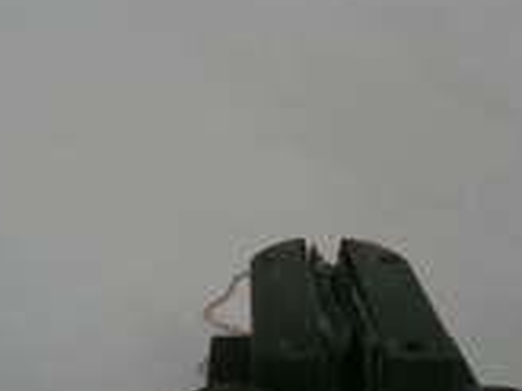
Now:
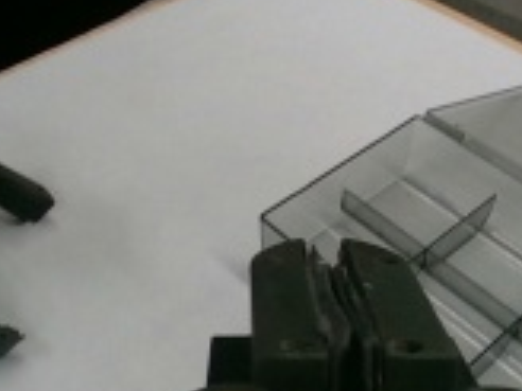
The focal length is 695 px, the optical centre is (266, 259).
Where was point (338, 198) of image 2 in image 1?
out of view
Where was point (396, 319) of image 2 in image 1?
on the gripper
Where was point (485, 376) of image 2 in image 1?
out of view
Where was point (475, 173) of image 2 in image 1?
out of view
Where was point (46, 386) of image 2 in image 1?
out of view
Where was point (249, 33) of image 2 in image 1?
out of view
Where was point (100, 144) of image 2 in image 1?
out of view
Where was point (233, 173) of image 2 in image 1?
out of view
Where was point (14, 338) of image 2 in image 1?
out of view
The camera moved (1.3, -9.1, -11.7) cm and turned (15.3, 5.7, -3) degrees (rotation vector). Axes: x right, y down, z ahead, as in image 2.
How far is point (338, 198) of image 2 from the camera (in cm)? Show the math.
Match in image 1: out of view, so can't triangulate
Depth by eye ≈ 38.8 cm
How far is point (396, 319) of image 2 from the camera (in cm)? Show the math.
Match in image 1: it moves with the camera, so can't triangulate
Depth by eye ≈ 8.5 cm
